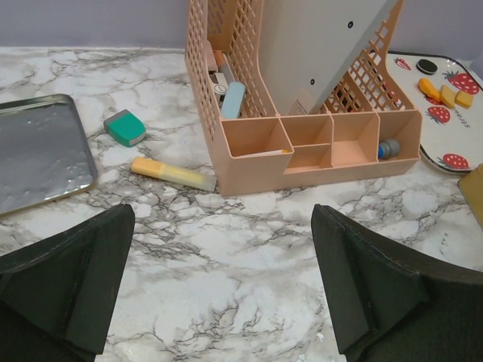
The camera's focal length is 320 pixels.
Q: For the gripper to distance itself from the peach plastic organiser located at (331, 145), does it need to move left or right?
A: left
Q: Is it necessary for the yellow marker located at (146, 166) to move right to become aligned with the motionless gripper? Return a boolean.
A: true
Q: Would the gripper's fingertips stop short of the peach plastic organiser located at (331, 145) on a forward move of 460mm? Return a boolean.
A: false
